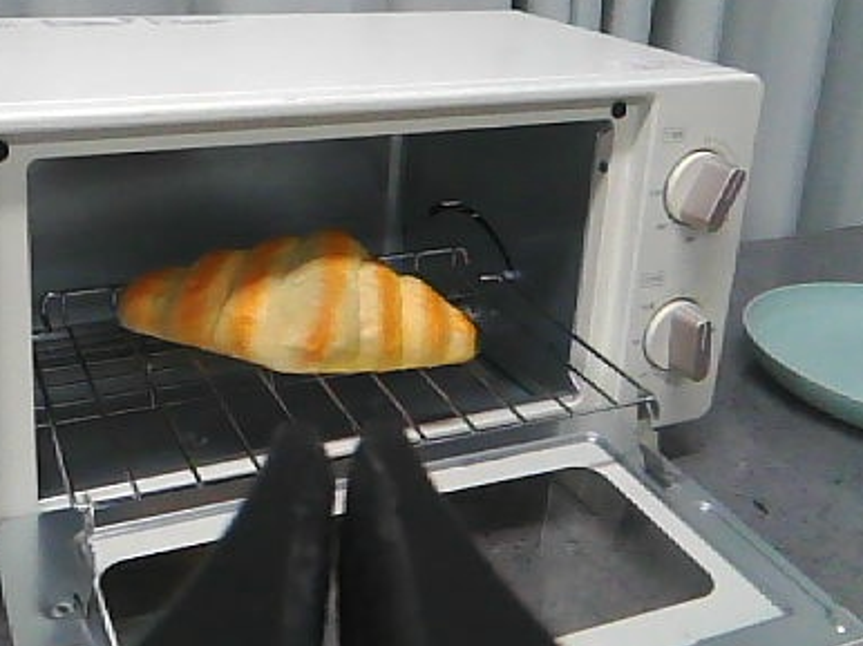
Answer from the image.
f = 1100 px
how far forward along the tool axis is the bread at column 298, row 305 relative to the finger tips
307 mm
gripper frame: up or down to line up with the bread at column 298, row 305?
down
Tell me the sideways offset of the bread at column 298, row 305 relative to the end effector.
left: 14 mm
